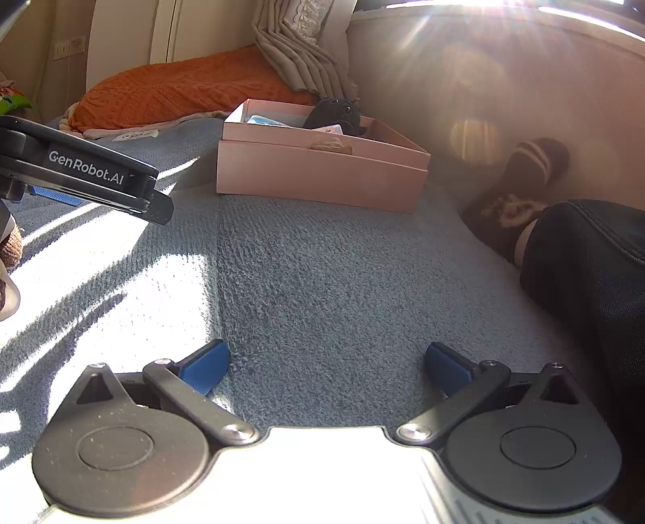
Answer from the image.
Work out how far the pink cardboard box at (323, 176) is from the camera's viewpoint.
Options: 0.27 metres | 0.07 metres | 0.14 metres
0.27 metres
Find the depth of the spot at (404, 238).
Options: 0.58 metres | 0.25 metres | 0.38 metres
0.25 metres
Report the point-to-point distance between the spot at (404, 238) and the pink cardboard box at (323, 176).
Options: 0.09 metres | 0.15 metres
0.09 metres
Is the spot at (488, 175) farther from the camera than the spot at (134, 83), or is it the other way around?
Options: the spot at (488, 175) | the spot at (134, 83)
the spot at (134, 83)
